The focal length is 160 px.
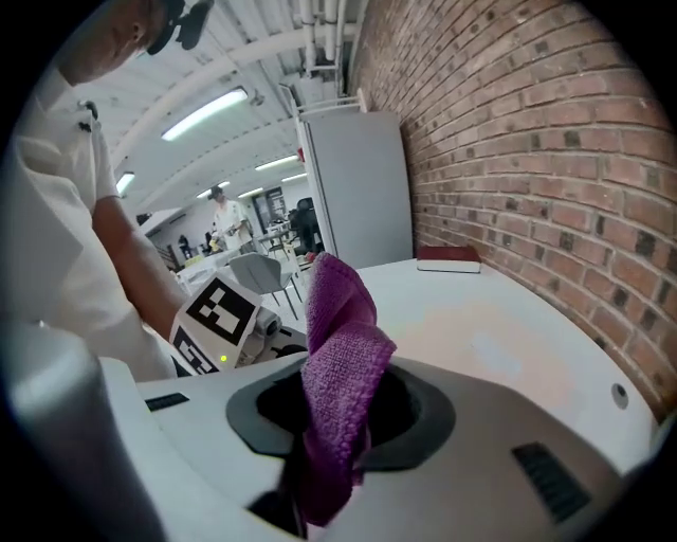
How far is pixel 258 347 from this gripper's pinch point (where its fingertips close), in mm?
92

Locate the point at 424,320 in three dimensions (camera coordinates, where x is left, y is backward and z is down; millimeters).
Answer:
(-198, -344, 111)

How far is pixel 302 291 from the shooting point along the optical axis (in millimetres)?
2215

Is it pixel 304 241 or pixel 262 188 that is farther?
pixel 262 188

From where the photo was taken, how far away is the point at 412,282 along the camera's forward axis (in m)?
0.503

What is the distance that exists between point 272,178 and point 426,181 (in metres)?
4.331

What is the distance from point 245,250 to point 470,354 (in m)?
2.579

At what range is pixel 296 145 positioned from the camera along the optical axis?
11.185ft

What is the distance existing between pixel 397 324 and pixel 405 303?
8.5 centimetres

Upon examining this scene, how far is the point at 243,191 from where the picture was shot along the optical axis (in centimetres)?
377.8

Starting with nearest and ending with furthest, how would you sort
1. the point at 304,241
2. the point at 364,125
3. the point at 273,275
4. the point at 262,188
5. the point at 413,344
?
1. the point at 413,344
2. the point at 364,125
3. the point at 273,275
4. the point at 304,241
5. the point at 262,188

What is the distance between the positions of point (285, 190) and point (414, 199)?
157.57 inches

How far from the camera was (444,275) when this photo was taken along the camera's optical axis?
1.621ft

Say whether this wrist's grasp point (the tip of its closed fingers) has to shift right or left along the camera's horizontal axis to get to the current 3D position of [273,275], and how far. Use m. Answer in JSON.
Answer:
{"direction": "left", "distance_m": 0.570}

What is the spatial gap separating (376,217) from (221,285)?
0.931 metres

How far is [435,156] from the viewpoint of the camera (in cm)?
61.4

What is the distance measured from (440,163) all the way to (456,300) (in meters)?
0.656

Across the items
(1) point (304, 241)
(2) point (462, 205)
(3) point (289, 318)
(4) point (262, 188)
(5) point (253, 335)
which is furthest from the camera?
(4) point (262, 188)

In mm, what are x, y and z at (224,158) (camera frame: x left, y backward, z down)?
(2893, -2931, -2870)

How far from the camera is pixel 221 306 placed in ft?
0.407

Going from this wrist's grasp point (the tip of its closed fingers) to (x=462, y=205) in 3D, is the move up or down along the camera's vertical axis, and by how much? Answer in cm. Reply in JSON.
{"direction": "up", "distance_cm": 34.1}

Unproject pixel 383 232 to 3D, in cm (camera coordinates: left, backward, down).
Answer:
(-26.9, -97.4, -26.0)

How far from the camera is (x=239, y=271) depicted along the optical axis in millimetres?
1215

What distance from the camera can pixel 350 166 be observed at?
0.799 metres

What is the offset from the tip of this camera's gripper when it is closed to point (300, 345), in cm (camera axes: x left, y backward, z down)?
(4.3, -8.0, 3.8)

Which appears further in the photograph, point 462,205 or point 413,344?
point 462,205

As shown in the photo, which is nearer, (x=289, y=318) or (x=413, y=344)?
(x=413, y=344)
